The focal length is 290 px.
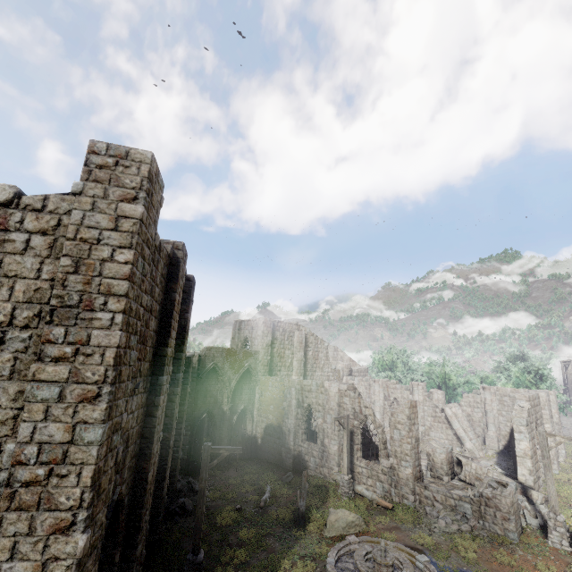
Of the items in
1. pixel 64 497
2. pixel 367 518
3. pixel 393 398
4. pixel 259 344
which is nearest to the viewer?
pixel 64 497

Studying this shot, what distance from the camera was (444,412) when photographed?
2864cm

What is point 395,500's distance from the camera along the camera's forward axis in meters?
17.1

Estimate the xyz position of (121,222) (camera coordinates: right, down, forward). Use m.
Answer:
(-3.43, -1.33, 5.96)

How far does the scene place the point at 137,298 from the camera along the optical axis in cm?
630

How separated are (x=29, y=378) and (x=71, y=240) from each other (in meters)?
2.61

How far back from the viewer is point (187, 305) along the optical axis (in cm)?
1476

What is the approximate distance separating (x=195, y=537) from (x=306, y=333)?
83.1ft

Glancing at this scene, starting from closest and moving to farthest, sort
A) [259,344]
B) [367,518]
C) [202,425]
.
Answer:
[367,518] < [202,425] < [259,344]

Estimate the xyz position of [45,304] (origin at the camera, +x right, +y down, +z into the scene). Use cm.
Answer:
(-470, 36, 559)

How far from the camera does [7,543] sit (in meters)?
4.48

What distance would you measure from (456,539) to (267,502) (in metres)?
9.82

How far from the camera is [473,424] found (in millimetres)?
31047

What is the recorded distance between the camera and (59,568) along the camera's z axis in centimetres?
453

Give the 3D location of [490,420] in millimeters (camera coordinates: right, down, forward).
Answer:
(21154, 13933, 29625)

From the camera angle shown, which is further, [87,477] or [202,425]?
[202,425]

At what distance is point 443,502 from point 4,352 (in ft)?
66.1

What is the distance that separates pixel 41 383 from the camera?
16.6 ft

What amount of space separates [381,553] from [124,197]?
1463cm

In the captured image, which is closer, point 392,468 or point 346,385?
point 392,468

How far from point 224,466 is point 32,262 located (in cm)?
2431

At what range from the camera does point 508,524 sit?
13328 millimetres

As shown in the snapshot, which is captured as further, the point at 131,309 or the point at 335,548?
the point at 335,548
